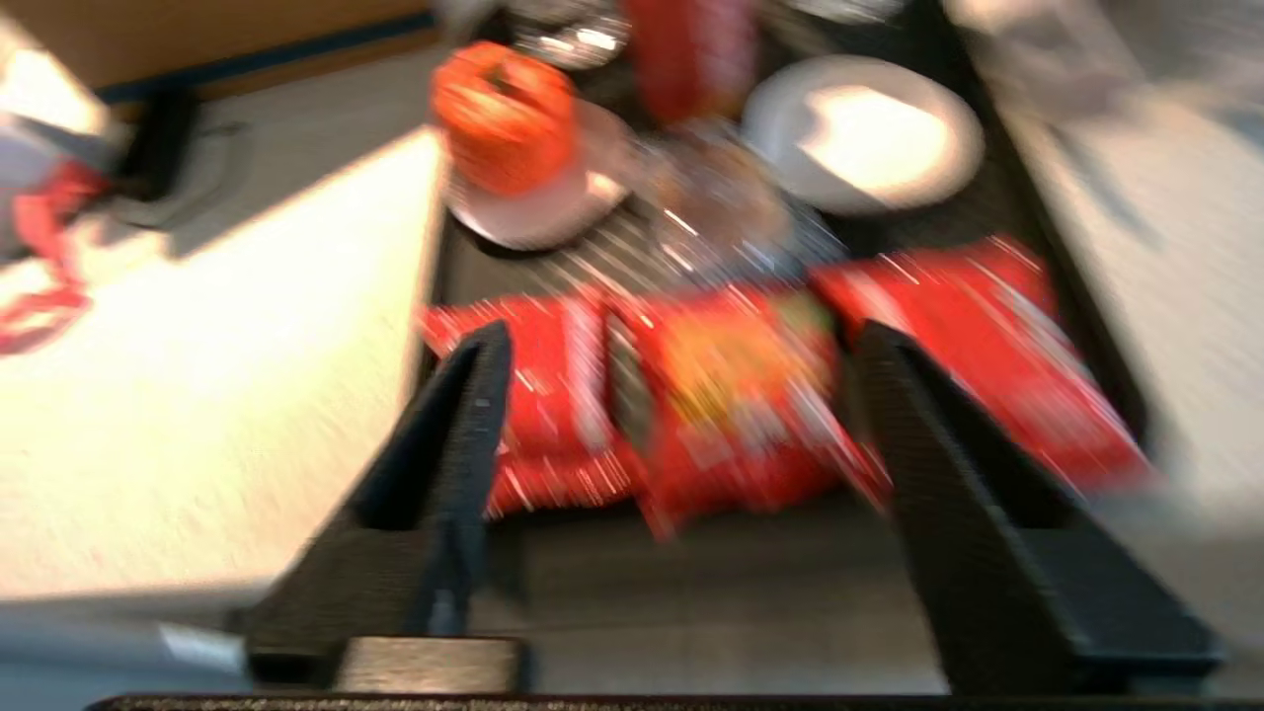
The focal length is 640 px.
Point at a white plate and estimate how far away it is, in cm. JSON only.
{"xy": [533, 220], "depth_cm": 35.6}
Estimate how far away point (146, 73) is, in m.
0.471
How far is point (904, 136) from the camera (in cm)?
34.2
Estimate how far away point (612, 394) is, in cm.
28.9
